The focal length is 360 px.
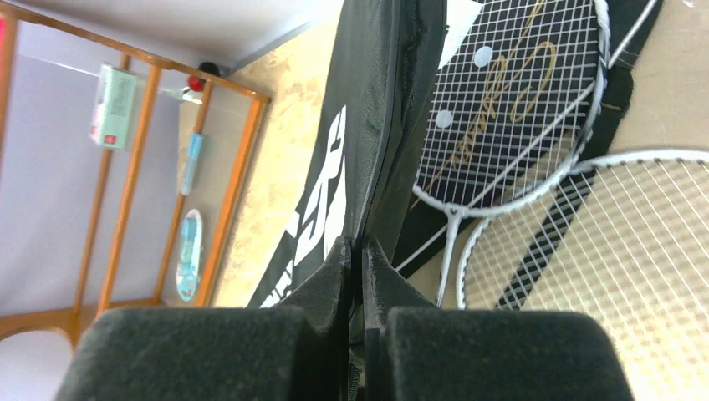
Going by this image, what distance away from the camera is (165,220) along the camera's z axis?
754 millimetres

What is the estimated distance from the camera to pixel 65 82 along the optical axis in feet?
2.165

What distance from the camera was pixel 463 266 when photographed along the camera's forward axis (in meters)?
0.340

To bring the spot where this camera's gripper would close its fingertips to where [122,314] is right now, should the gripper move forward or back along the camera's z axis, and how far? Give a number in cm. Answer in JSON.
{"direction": "back", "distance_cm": 11.6}

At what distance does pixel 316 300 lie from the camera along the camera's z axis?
8.3cm

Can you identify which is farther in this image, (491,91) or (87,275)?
(87,275)

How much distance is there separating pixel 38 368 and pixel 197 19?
2.091ft

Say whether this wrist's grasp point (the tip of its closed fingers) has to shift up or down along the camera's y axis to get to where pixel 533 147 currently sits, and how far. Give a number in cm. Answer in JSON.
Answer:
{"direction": "up", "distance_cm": 6.5}

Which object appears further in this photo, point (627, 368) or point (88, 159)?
point (88, 159)

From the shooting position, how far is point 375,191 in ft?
0.430

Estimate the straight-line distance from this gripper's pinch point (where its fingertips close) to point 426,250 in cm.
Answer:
22.9

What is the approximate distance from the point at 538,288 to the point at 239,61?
592 mm

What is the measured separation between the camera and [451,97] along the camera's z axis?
356 millimetres

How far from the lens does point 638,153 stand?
260mm

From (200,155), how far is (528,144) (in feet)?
1.856

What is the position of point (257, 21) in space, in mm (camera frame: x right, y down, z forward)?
(-152, -271, 526)

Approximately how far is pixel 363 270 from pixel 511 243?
0.825 ft

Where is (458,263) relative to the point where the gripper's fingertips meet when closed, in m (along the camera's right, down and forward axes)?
(0.094, 0.039, 0.196)

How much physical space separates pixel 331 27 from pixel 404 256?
0.325 metres

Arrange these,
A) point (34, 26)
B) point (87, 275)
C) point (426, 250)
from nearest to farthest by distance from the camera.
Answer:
point (426, 250)
point (34, 26)
point (87, 275)

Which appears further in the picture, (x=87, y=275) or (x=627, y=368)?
(x=87, y=275)

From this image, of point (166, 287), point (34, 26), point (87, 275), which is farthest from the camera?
point (166, 287)

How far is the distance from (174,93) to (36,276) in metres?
0.424

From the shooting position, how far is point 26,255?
606 millimetres

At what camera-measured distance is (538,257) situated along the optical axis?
0.306 m

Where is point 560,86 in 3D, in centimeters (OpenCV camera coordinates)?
(16.0, -9.7, 28.9)

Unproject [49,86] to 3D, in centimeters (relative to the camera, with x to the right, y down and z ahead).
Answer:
(-55.8, -21.5, 64.1)
